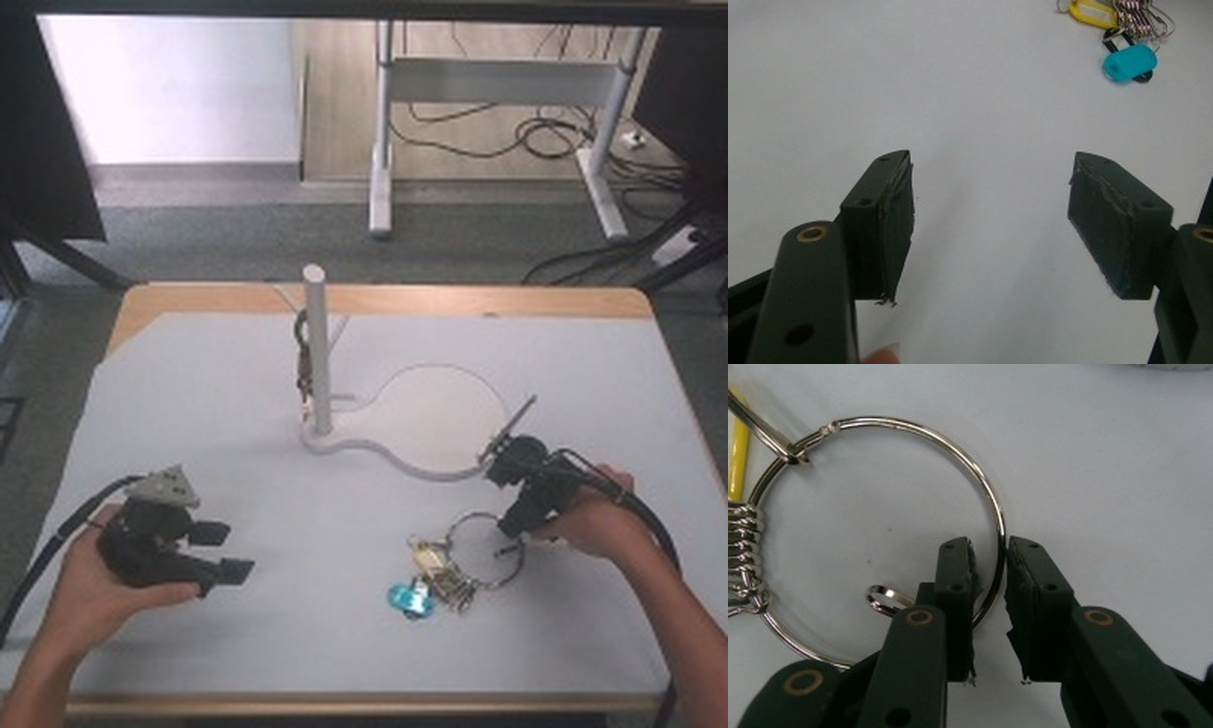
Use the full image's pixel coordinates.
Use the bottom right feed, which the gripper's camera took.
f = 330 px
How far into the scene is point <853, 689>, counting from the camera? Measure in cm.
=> Its depth is about 6 cm.
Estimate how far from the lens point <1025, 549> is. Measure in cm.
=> Looks like 9 cm.
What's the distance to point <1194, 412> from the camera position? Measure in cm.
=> I'd say 11 cm.
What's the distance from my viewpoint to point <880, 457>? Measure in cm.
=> It's roughly 11 cm from the lens.
